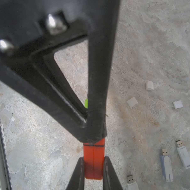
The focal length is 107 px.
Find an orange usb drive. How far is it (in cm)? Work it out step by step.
Location: (93, 151)
Edge pixels: (83, 159), (104, 159)
Size in the image = 104 - 83 = 21 px
True size ≈ 1.6 cm
Depth = focal length * true size / size in the image = 107 * 1.6 / 21 = 8.2 cm
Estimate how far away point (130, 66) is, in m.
0.272
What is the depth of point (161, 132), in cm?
24.4
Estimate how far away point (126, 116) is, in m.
0.245
